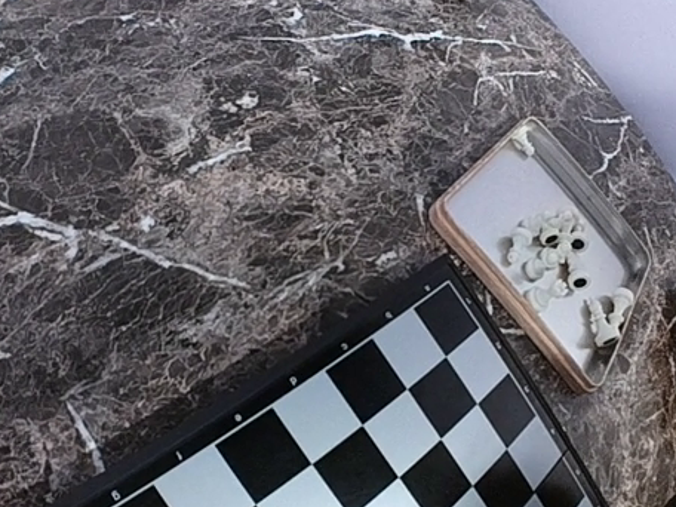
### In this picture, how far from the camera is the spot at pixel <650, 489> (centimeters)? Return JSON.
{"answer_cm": 30.6}

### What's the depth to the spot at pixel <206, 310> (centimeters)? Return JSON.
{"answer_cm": 24.4}

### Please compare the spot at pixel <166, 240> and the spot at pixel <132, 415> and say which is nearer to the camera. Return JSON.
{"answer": "spot at pixel <132, 415>"}

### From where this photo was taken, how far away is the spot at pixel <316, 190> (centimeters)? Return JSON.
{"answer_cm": 30.0}

